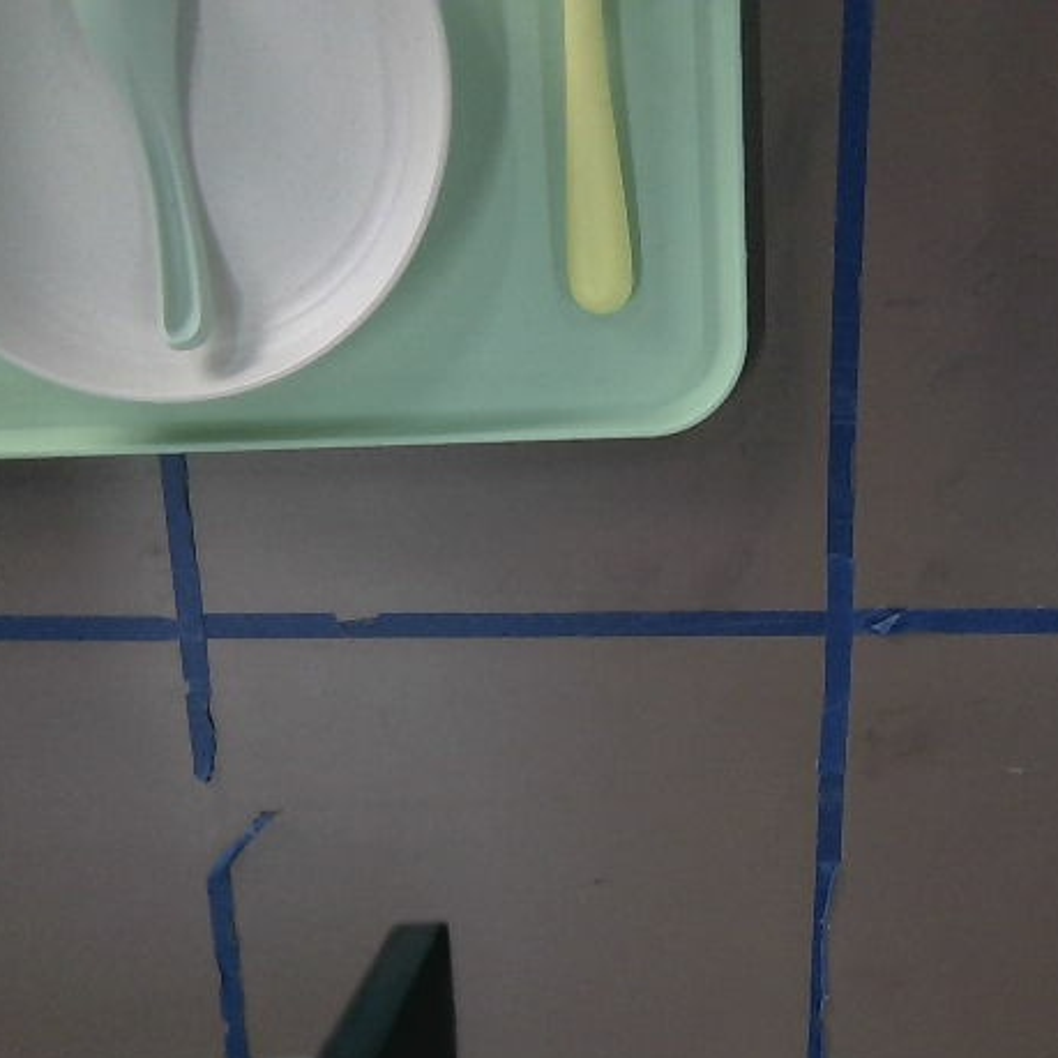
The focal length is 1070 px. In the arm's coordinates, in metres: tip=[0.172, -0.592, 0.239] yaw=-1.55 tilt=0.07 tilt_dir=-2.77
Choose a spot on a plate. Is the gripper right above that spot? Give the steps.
Plate: pixel (321, 139)
Going straight down, the gripper lands at: (713, 601)
Gap right in the picture: about -0.128 m
Gap up in the picture: about 0.165 m
Picture right, in the arm's axes = (cos(yaw), sin(yaw)) = (cos(-1.55), sin(-1.55)) = (0.021, -1.000)
Picture up, in the arm's axes = (-sin(yaw), cos(yaw)) = (1.000, 0.021)
Move = gap right * picture right + gap up * picture up = -0.128 * (0.021, -1.000) + 0.165 * (1.000, 0.021) = (0.162, 0.131) m
Goal = tip + move = (0.172, -0.592) + (0.162, 0.131) = (0.334, -0.461) m
Distance to move = sqrt(0.162^2 + 0.131^2) = 0.208 m
Lined up (within 0.02 m)? 0.208 >= 0.02, so no
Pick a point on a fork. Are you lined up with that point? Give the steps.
Fork: pixel (600, 162)
Going straight down, the gripper lands at: (713, 601)
Gap right in the picture: about -0.035 m
Gap up in the picture: about 0.155 m
Picture right, in the arm's axes = (cos(yaw), sin(yaw)) = (cos(-1.55), sin(-1.55)) = (0.021, -1.000)
Picture up, in the arm's axes = (-sin(yaw), cos(yaw)) = (1.000, 0.021)
Move = gap right * picture right + gap up * picture up = -0.035 * (0.021, -1.000) + 0.155 * (1.000, 0.021) = (0.154, 0.038) m
Goal = tip + move = (0.172, -0.592) + (0.154, 0.038) = (0.326, -0.554) m
Distance to move = sqrt(0.154^2 + 0.038^2) = 0.159 m
Lined up (within 0.02 m)? 0.159 >= 0.02, so no
